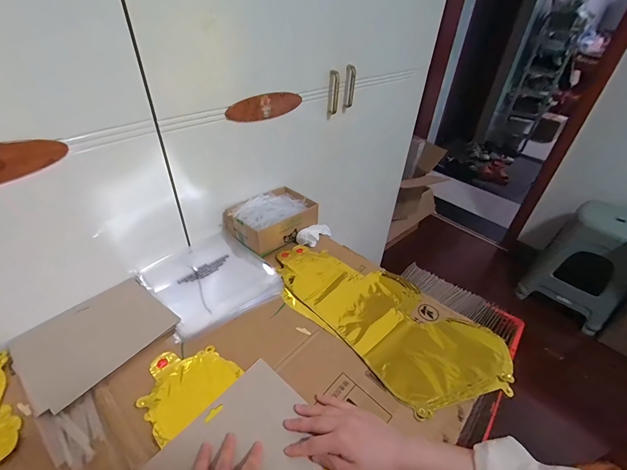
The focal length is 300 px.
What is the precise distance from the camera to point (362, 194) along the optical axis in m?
1.431

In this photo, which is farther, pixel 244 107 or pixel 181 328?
pixel 244 107

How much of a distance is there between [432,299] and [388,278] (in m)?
0.094

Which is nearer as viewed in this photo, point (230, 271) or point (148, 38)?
point (148, 38)

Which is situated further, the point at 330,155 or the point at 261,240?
the point at 330,155

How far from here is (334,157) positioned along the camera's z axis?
135.0 centimetres

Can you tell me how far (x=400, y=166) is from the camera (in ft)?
4.300

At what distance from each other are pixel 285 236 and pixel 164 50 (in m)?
0.449

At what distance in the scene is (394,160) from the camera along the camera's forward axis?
4.210 feet

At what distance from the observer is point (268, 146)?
1434 mm

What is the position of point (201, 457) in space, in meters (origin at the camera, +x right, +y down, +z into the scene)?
(-0.137, 0.273, 0.374)

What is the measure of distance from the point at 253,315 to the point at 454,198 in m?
2.451

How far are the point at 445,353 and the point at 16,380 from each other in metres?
0.661

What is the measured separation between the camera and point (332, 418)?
40.5 cm

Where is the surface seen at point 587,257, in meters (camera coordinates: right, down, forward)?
(1.370, 0.113, 1.521)

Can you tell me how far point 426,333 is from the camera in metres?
0.543

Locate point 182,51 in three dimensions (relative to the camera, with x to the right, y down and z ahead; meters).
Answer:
(-0.267, -0.374, 0.618)

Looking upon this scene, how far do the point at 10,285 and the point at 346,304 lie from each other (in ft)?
1.857

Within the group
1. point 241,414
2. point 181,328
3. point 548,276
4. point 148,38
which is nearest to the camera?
point 241,414

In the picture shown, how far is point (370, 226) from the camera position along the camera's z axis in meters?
1.555

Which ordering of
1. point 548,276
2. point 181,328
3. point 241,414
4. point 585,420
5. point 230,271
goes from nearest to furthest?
point 241,414 → point 181,328 → point 230,271 → point 585,420 → point 548,276

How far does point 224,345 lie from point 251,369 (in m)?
0.072

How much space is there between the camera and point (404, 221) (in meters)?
1.875
